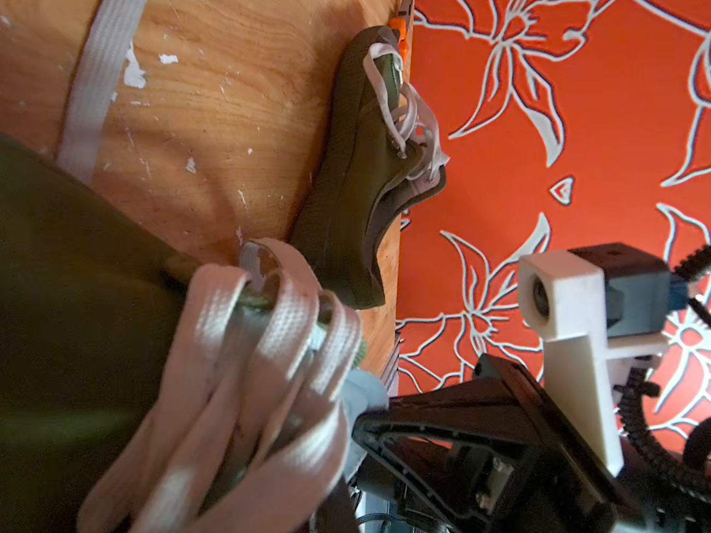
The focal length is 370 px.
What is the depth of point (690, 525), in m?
0.175
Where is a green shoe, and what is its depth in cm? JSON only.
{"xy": [384, 160], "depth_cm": 27.9}
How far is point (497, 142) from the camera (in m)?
0.643
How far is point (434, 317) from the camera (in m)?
0.741
